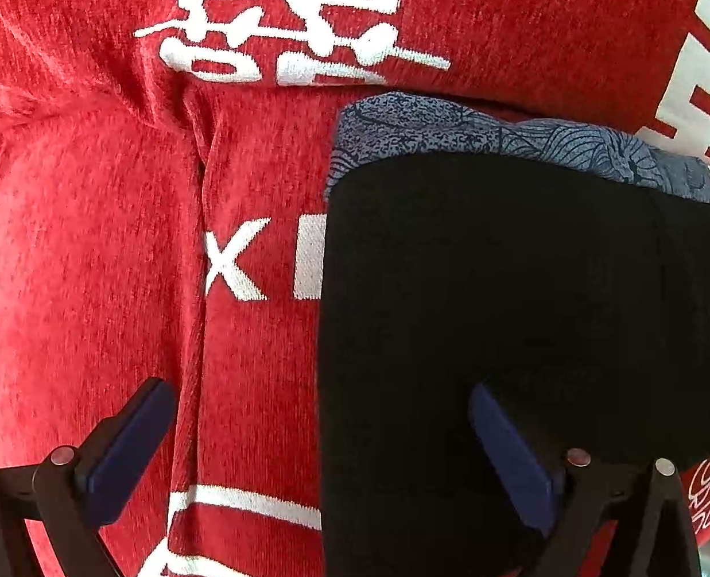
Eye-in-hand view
**Any idea how far pixel 414,261 is from pixel 360,348 in cm? Round it. Reply in plain English.**
The actual distance between pixel 414,261 and pixel 360,348 is close to 4 centimetres.

**Need depth of pixel 64,28 from the camera. Use cm. Round it. Reply in plain English.**
Pixel 64,28 sits 11 centimetres from the camera.

**Which one's nearer, pixel 360,348 or pixel 168,364? Reply in plain English.**
From the camera's viewpoint, the closer of pixel 360,348 and pixel 168,364 is pixel 360,348.

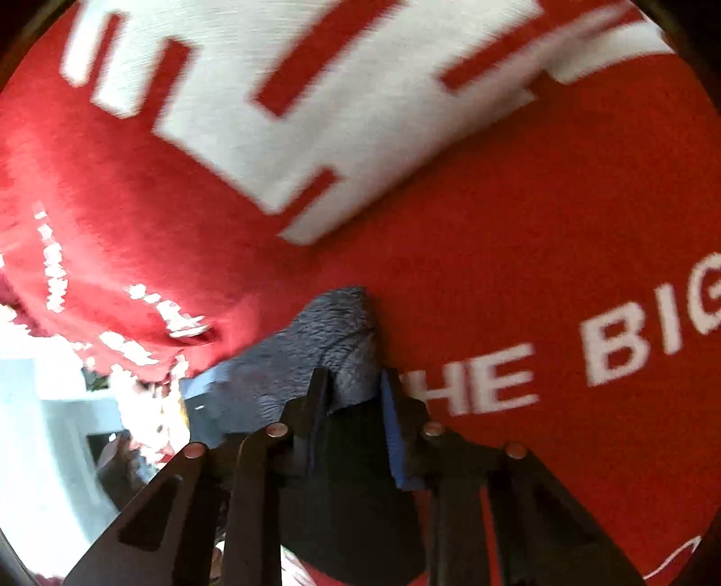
**Any idea how far pixel 225,463 is from pixel 267,304 in cm? Round it. Reply in plain English.**
The actual distance between pixel 225,463 and pixel 267,304 is close to 21 centimetres.

**Need depth of pixel 348,380 from the camera. Use cm. Round it. Reply in plain English.**
Pixel 348,380 sits 13 centimetres from the camera.

**Which one's nearer, pixel 575,319 or pixel 267,304? Reply in plain English.**
From the camera's viewpoint, the closer of pixel 575,319 and pixel 267,304 is pixel 575,319.

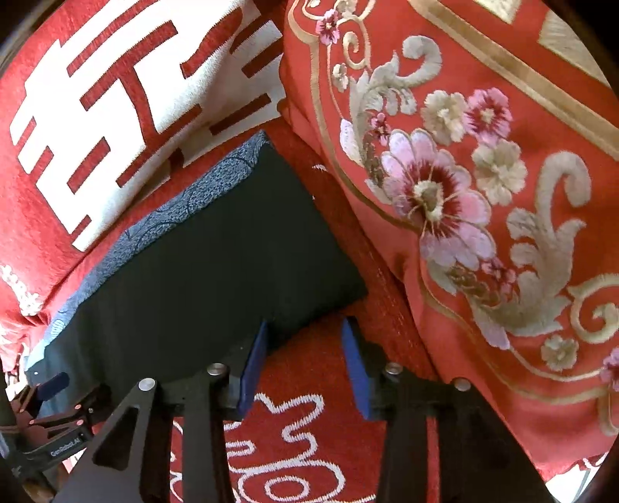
**Any idea how far pixel 250,425 is from pixel 428,277 in cm? Round it. Reply in plain English.**
The actual distance between pixel 250,425 and pixel 428,277 is close to 14 centimetres.

**Need depth of pixel 250,425 from the camera. Use cm. Round it. Reply in plain English.**
Pixel 250,425 sits 13 centimetres from the camera.

**Which one's nearer, pixel 447,277 or pixel 263,77? Reply in plain English.**
From the camera's viewpoint, the closer of pixel 447,277 and pixel 263,77 is pixel 447,277.

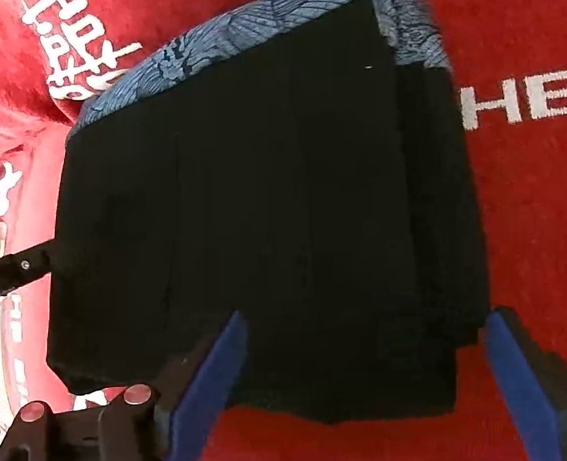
**Any idea how far pixel 294,61 is from pixel 363,212 in cm? Round it. Reply in plain English.**
The actual distance between pixel 294,61 and pixel 363,212 is close to 7 centimetres.

**Need depth of pixel 183,339 from the camera. Use cm. Round it. Reply in plain English.**
Pixel 183,339 sits 18 centimetres from the camera.

